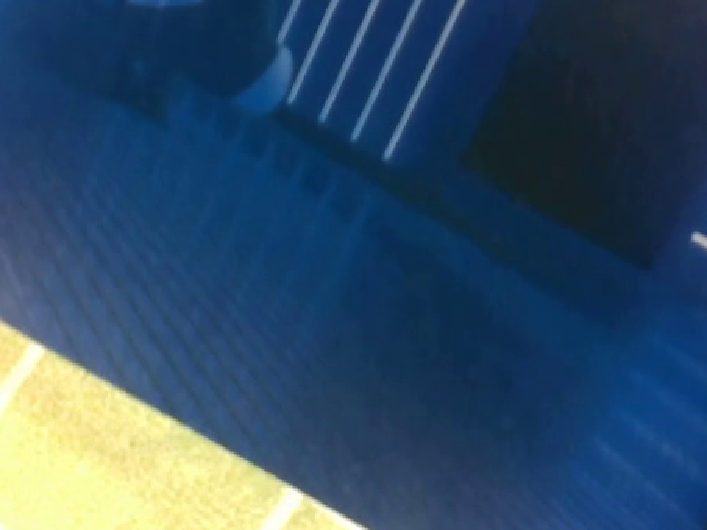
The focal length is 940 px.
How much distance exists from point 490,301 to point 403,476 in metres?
0.03

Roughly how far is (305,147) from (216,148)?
0.048 ft

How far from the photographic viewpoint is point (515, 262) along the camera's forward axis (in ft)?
0.45

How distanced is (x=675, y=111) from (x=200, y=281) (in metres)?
0.08

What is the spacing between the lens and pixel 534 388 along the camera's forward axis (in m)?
0.14

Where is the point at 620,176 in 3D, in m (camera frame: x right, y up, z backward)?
(0.037, 0.012, -0.132)

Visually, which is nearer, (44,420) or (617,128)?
(617,128)

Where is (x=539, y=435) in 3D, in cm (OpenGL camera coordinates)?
(2.7, -2.5, -13.7)

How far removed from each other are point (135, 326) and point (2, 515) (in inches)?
1.69

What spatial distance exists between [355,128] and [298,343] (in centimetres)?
3.4

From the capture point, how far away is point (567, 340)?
13.5 cm

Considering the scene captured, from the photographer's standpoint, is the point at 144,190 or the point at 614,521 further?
the point at 144,190

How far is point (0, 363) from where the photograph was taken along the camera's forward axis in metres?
0.17

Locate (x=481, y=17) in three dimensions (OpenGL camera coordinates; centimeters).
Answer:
(1.8, 3.6, -13.8)

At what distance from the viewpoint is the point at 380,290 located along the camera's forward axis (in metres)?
0.14

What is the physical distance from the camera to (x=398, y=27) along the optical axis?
0.14 meters

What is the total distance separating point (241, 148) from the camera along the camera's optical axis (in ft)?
0.49

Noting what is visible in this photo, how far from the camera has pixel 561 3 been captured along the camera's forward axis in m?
0.14

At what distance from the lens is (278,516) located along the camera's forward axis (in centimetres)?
15.4

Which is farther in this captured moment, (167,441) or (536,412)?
(167,441)

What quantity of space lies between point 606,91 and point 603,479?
0.182ft
